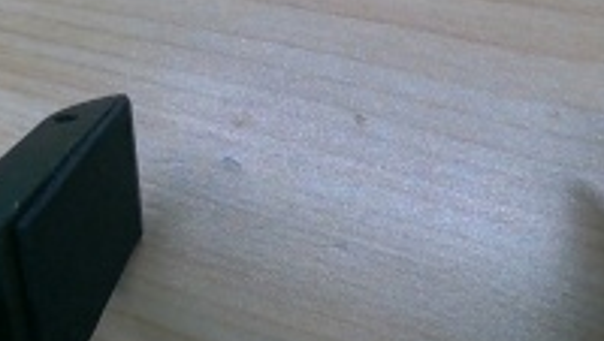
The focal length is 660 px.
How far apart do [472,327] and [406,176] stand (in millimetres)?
25

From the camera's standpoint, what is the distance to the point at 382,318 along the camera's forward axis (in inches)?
3.82

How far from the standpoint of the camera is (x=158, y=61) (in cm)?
11.5

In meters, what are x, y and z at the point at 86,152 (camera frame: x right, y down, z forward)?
(-0.025, -0.002, 0.076)

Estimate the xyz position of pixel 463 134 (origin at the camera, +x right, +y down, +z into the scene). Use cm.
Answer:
(2.7, -0.6, 10.8)

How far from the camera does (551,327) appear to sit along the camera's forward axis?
0.096 meters

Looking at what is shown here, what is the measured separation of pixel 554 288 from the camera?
0.098m

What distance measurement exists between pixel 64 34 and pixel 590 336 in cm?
10.0

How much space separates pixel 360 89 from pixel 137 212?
0.042 meters

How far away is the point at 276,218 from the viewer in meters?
0.103

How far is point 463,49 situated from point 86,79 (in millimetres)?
67

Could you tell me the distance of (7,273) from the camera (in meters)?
0.063

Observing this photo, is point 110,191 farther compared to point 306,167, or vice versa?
point 306,167

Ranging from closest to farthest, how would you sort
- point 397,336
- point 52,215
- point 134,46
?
point 52,215, point 397,336, point 134,46

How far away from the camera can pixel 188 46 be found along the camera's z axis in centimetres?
11.7

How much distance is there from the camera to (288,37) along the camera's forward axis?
0.117 metres

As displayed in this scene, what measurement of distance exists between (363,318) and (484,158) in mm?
33

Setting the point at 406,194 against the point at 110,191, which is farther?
the point at 406,194

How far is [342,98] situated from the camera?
112 mm

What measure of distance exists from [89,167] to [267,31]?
51 mm

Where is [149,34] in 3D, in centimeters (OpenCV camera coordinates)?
(-2.7, -2.5, 11.8)

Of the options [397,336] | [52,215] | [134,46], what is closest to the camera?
[52,215]
